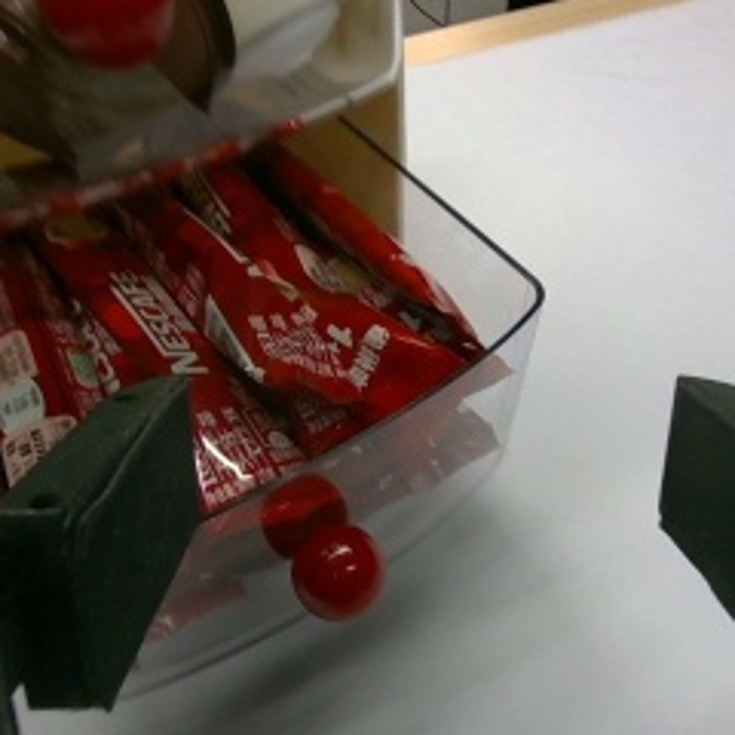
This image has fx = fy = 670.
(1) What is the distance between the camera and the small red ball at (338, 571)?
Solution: roughly 0.119 meters
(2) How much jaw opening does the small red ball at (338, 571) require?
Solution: roughly 0.016 meters
